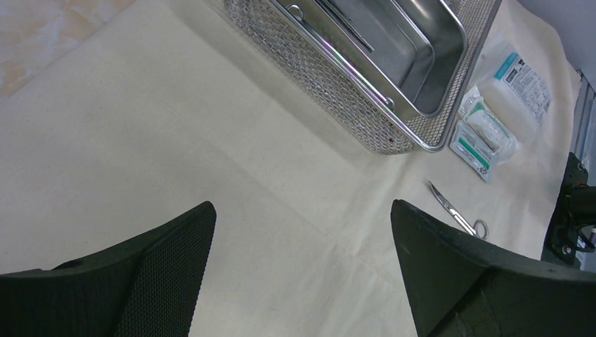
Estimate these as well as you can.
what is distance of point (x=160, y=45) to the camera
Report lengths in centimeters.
25.0 centimeters
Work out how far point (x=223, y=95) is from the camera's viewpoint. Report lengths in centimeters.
26.9 centimeters
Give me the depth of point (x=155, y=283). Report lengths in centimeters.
8.8 centimeters
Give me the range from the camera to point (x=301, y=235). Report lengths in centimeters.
28.5 centimeters
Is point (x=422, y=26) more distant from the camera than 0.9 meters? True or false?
false
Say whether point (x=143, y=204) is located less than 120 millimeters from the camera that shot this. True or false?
false
